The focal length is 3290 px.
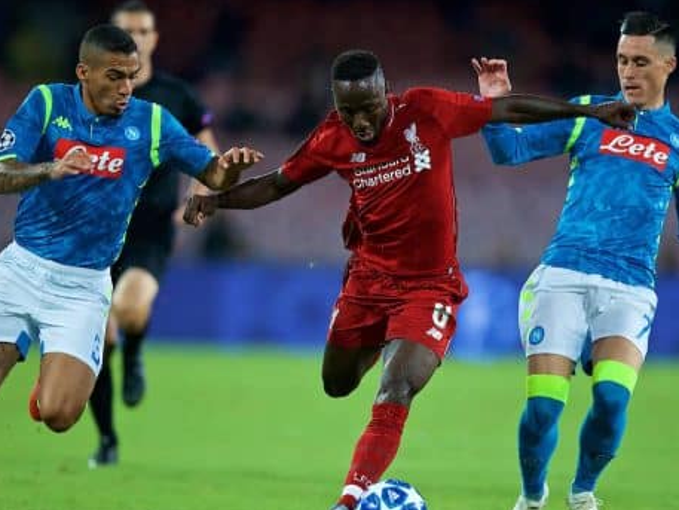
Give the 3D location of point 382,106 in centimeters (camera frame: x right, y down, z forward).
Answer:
(20, -69, 1528)

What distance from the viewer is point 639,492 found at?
2082 centimetres

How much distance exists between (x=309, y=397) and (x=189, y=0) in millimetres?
27718

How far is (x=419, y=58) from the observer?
198 ft

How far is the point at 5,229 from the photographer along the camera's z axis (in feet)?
163

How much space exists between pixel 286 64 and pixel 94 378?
143 ft

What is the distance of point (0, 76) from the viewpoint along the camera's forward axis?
55020mm

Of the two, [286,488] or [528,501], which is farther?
[286,488]

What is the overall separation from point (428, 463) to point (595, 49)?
38457 millimetres

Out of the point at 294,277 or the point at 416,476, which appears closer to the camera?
the point at 416,476

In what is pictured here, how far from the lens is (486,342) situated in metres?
47.7

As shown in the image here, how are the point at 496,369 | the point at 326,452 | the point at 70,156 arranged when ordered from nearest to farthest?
the point at 70,156 → the point at 326,452 → the point at 496,369

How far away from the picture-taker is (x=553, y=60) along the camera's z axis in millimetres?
61075

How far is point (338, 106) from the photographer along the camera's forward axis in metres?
15.2

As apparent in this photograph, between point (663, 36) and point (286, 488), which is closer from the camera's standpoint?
point (663, 36)

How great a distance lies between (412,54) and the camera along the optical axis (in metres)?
60.5

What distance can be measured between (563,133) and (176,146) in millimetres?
1950

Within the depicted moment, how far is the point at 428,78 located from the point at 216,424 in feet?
104

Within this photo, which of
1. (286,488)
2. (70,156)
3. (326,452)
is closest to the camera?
(70,156)

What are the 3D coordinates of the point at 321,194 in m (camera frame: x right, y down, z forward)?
(-0.29, -1.00, 54.22)

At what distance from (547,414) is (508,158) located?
1.40 meters

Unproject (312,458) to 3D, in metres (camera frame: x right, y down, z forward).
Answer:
(-0.19, 1.47, 23.71)

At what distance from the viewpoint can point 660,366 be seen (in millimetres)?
45582
